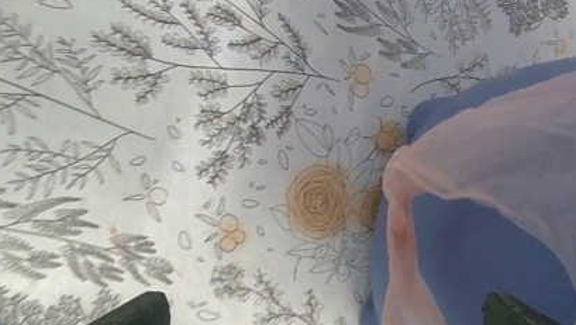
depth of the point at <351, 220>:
326 millimeters
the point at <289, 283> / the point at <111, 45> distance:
140 millimeters
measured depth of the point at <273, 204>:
304 millimeters
